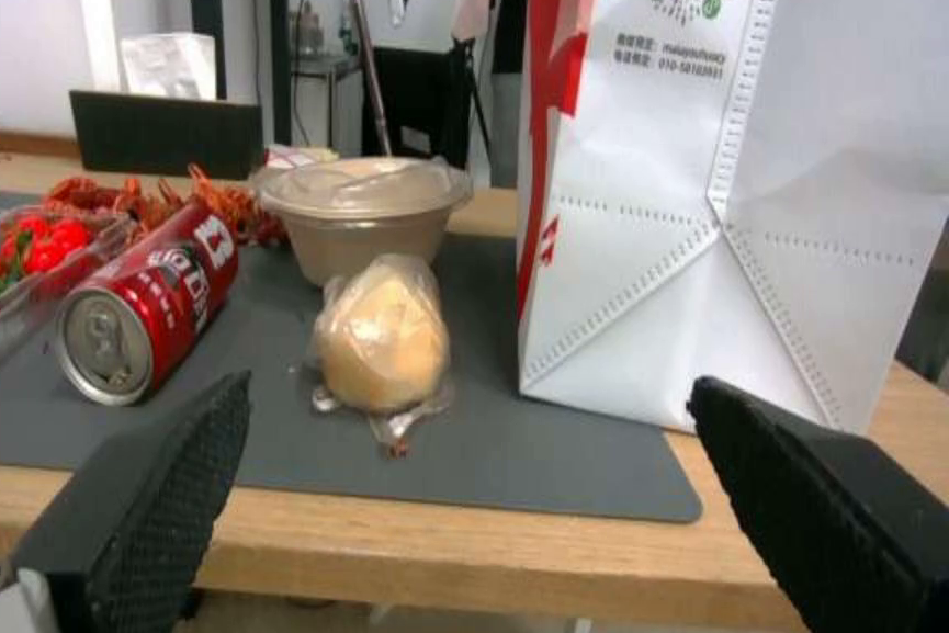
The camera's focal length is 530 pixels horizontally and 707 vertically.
Question: Tell me the actual length of the red soda can. A rough figure will do. Write numbers in words.
Answer: One hundred thirty-nine millimetres

Question: Depth comparison between the red soda can and the beige paper bowl: which is farther?
Answer: The beige paper bowl

